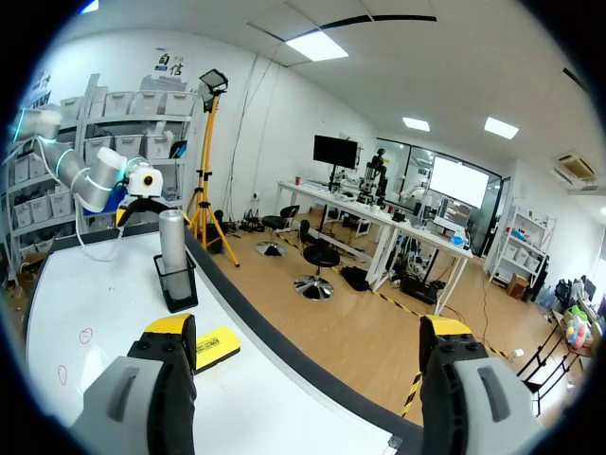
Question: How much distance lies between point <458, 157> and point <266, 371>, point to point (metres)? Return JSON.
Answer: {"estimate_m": 5.97}

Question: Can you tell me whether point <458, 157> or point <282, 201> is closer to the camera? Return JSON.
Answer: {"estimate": "point <282, 201>"}

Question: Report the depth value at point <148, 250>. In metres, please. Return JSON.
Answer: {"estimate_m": 0.47}

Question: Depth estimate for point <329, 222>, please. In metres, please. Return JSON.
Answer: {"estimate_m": 3.70}

